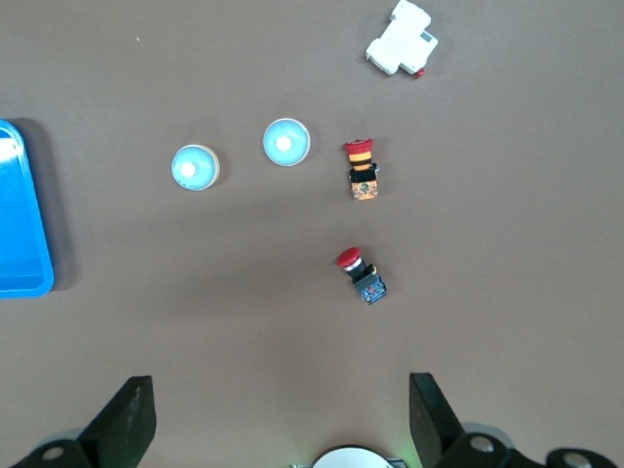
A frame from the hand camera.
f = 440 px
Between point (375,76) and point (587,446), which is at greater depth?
point (587,446)
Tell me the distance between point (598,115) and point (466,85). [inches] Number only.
6.9
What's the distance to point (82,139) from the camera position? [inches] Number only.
24.3
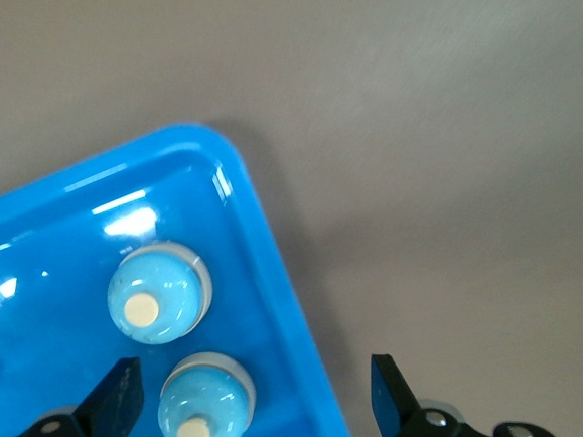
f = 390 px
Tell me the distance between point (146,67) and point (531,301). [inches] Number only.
11.5
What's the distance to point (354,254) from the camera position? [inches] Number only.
10.2
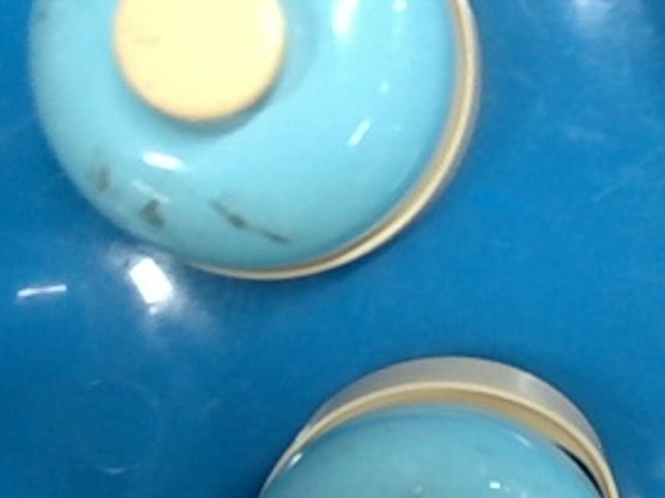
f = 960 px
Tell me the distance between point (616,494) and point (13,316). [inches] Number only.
4.1
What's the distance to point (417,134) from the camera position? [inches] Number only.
5.0
